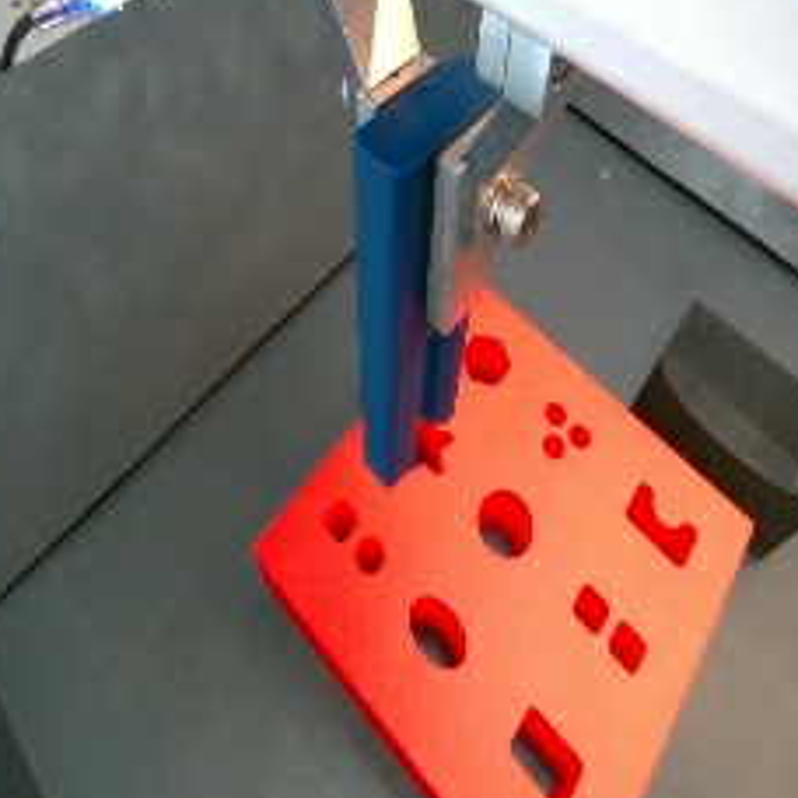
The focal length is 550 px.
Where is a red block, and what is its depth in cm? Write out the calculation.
Position in the image: (526, 617)
Edge pixels: (386, 739), (657, 441)
Size in pixels = √((657 - 386)² + (739 - 441)²) = 403 px
True size ≈ 23.1 cm
Distance from the camera = focal length × true size / size in pixels = 550 × 23.1 / 403 = 31.5 cm
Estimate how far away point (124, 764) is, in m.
0.328
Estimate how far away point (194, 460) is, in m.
0.415
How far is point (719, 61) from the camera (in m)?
0.064
